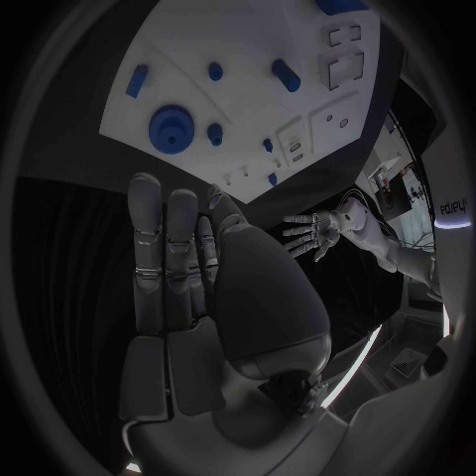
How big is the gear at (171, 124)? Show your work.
Actual size: about 5.6 cm
Endpoints: (171, 104), (171, 154)
Size in the image = 154 - 104 = 50 px
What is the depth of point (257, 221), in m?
0.634
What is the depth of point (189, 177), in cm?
24.6
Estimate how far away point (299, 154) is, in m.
0.255
